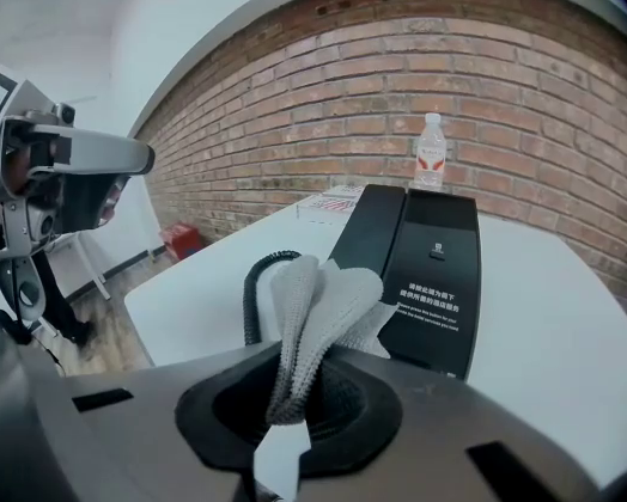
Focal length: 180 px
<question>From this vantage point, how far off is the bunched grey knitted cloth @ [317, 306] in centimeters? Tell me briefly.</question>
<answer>Looks like 10.6 cm.</answer>
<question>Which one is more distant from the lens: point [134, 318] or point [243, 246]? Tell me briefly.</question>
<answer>Point [243, 246] is further away.</answer>
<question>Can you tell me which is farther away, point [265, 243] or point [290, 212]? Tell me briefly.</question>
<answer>I'd go with point [290, 212].</answer>
